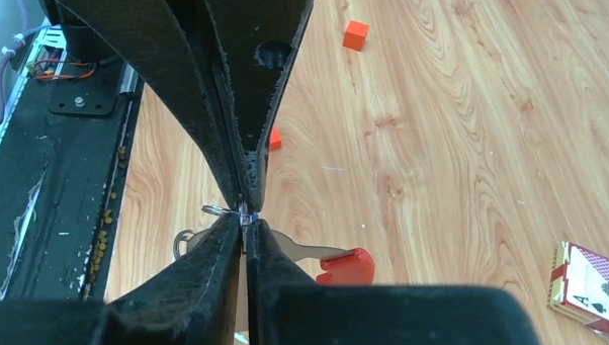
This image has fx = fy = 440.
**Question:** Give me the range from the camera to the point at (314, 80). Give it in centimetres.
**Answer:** 53.3 centimeters.

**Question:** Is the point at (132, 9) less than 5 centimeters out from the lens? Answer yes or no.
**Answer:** No.

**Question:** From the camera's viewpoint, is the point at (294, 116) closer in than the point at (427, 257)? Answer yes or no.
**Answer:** No.

